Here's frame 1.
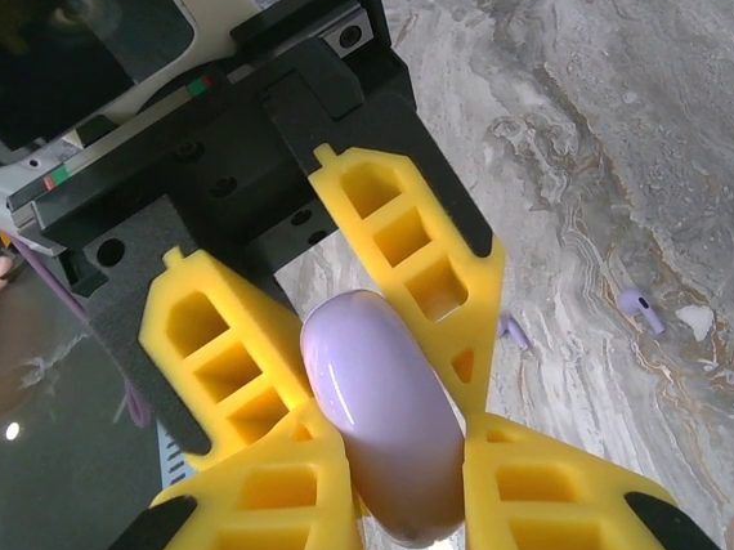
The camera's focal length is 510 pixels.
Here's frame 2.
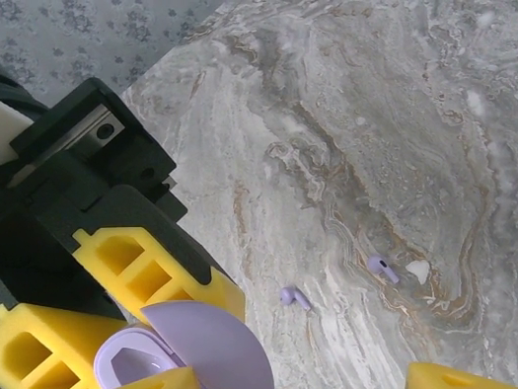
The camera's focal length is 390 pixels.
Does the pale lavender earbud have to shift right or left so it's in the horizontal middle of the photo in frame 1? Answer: left
